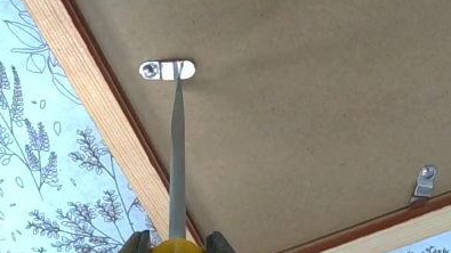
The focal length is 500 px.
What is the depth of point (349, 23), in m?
0.201
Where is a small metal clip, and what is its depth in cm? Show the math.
Pixel: (426, 176)
Edge pixels: (419, 204), (430, 166)
Size in pixels = √((430 − 419)² + (204 − 166)²) = 40 px
Physical size ≈ 1.9 cm
Depth = focal length × physical size / size in pixels = 500 × 1.9 / 40 = 23.8 cm
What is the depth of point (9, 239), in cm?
26.5
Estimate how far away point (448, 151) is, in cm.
22.9
